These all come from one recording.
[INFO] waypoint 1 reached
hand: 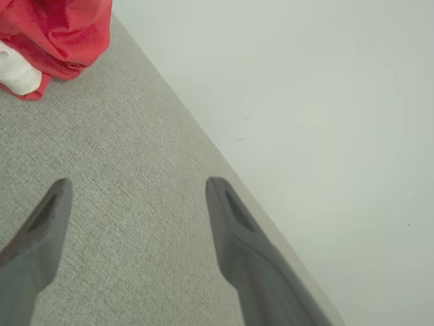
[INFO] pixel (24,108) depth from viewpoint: 18 cm.
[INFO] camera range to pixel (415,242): 83 cm.
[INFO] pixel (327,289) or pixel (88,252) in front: Pixel (88,252).
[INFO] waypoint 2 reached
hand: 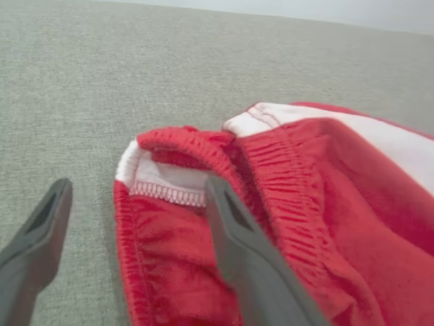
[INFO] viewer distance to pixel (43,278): 7 cm.
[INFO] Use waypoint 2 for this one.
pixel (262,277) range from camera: 8 cm.
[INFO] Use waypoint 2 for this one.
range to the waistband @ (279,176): 14 cm.
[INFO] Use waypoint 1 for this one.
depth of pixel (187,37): 58 cm.
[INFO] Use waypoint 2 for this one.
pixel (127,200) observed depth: 13 cm.
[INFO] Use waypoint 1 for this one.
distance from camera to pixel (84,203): 19 cm.
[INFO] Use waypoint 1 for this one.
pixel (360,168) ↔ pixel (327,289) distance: 36 cm.
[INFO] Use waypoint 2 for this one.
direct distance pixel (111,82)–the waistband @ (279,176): 13 cm.
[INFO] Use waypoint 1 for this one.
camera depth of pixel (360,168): 73 cm.
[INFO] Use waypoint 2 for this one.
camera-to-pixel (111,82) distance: 21 cm.
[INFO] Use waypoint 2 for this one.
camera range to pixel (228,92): 25 cm.
